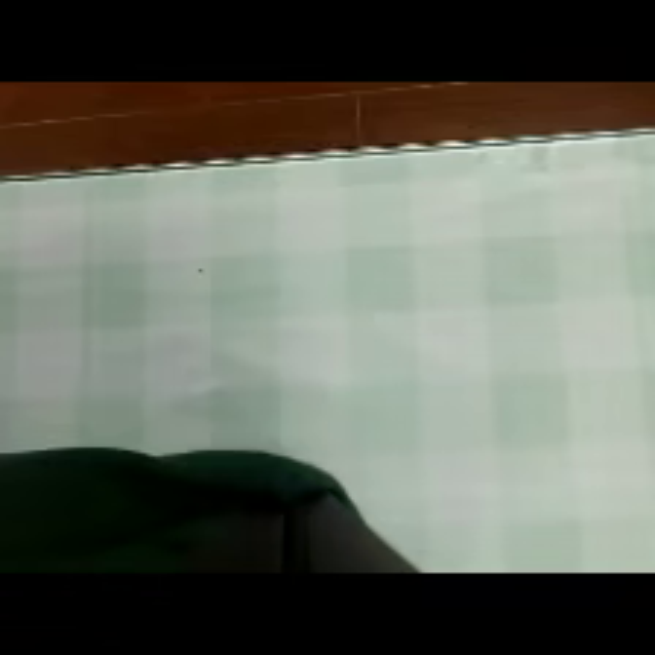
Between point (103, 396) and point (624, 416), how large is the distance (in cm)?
29.2

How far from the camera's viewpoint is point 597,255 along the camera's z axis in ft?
1.264

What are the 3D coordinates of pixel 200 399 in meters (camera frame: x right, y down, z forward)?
(-0.048, 0.020, 0.387)

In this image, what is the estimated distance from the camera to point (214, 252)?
1.321ft

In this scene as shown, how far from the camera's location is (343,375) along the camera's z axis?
38.3 centimetres

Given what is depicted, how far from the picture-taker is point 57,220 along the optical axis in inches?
16.32

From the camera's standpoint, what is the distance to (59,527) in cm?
37.8

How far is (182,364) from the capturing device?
15.42 inches

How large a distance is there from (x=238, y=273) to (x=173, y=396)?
8.2cm

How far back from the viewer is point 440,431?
14.64 inches

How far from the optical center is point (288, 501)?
0.586 feet

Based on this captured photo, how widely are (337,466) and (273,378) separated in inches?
2.44

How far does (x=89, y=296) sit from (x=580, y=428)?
292 mm

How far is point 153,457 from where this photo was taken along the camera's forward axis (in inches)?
15.06

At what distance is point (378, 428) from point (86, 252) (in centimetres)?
20.5

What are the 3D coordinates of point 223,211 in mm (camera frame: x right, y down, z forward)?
(-37, -93, 407)

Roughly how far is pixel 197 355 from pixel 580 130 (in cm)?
26.3

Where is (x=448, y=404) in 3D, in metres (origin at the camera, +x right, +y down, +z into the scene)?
(0.092, 0.023, 0.374)
